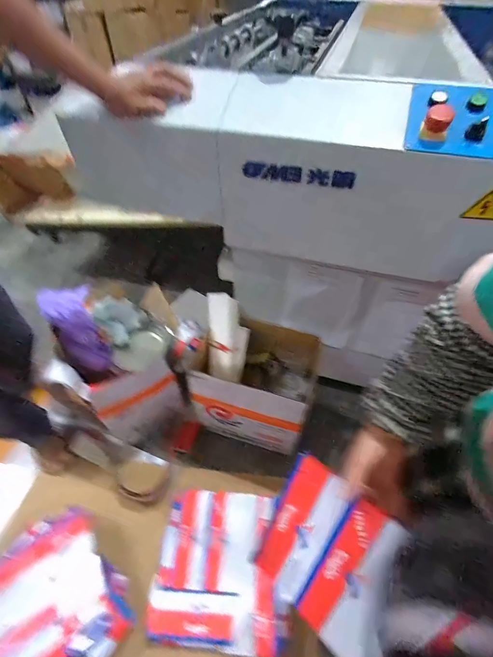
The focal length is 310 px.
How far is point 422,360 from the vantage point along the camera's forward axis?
15.64 inches

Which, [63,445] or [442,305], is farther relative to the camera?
[63,445]

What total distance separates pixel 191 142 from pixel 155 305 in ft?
1.913

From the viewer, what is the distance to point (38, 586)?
0.783m

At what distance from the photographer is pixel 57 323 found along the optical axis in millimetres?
958

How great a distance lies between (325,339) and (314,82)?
655 mm

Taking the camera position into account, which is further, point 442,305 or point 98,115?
point 98,115

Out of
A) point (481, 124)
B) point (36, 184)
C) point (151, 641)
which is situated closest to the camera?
point (481, 124)

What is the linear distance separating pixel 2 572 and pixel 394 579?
1.031m

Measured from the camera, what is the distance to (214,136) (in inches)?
21.36

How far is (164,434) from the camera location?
3.766ft

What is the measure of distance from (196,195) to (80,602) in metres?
1.042

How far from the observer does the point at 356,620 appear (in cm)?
42.1

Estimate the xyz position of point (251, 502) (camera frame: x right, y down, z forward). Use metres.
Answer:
(0.014, 0.544, 0.955)

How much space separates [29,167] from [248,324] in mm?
1174

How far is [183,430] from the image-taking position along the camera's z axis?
116.4cm

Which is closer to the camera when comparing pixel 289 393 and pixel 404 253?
pixel 404 253

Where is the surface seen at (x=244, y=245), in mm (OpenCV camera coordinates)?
(-5, -199, 737)

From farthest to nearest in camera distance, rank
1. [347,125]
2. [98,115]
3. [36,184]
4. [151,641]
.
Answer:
[36,184]
[151,641]
[347,125]
[98,115]

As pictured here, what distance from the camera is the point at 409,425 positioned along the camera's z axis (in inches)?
16.25

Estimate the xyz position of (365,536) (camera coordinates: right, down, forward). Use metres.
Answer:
(0.165, 0.289, 0.426)

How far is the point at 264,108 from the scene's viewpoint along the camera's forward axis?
0.689m

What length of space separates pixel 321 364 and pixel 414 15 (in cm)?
124.9
